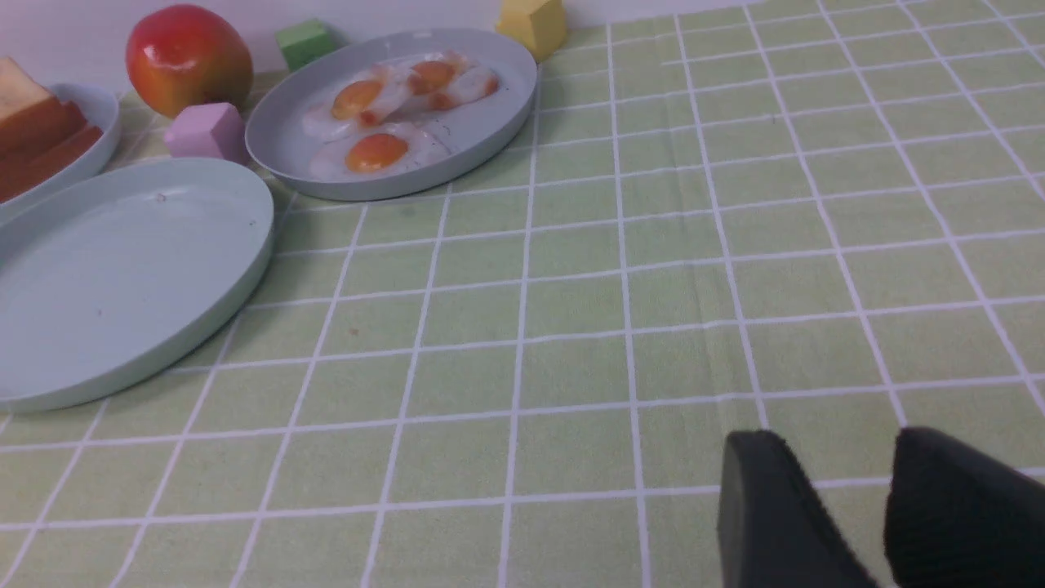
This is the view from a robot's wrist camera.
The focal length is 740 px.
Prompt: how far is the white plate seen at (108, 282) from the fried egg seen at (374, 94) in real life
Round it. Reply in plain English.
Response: 8 inches

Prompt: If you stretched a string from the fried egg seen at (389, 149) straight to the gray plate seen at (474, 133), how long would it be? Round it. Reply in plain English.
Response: 2 inches or so.

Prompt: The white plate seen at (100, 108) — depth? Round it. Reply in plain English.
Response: About 21 inches.

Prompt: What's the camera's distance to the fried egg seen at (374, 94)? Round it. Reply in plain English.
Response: The camera is 19 inches from the fried egg seen at (374, 94).

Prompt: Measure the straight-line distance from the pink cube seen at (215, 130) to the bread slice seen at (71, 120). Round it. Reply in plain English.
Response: Around 5 inches.

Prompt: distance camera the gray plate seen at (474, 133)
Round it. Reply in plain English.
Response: 18 inches from the camera.

